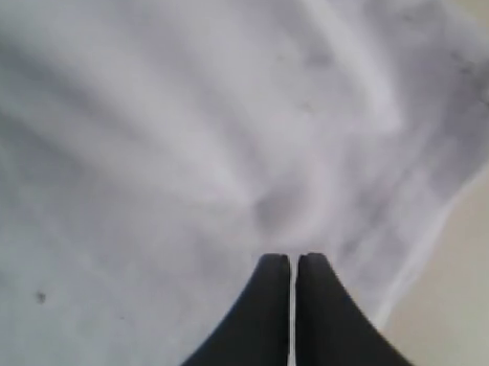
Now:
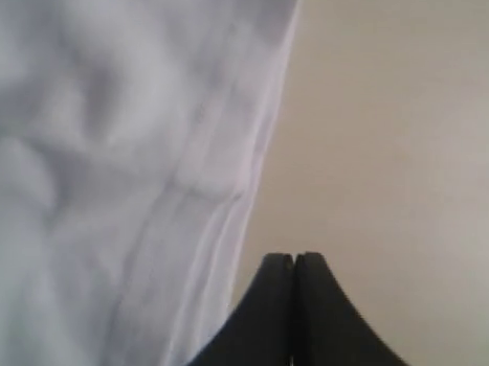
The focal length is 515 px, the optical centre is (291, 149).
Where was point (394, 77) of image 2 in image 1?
out of view
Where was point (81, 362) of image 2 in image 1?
out of view
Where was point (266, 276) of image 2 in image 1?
on the gripper
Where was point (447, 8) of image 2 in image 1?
out of view
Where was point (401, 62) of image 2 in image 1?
out of view
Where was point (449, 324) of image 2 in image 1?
out of view
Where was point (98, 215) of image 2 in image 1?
hidden
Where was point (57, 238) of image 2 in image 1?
out of view
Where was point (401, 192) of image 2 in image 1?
out of view
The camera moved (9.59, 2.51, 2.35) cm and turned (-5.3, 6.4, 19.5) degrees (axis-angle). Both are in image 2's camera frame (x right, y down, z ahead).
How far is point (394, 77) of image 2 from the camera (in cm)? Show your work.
Match in image 1: out of view, so can't triangulate
Estimated depth ≈ 20.2 cm
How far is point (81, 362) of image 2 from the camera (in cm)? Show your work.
Match in image 1: out of view, so can't triangulate
Estimated depth ≈ 17.4 cm
